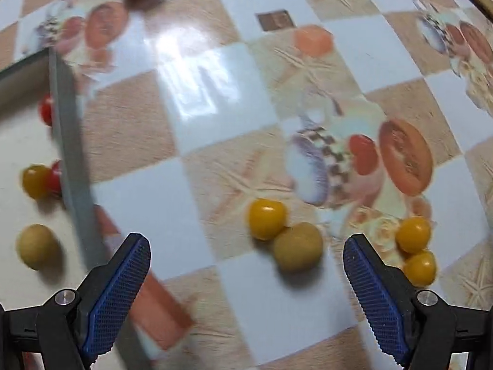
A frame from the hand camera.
The true width of the yellow cherry tomato at x=266, y=214 is 19 millimetres.
The tan round fruit at x=297, y=248 measures 25 millimetres across.
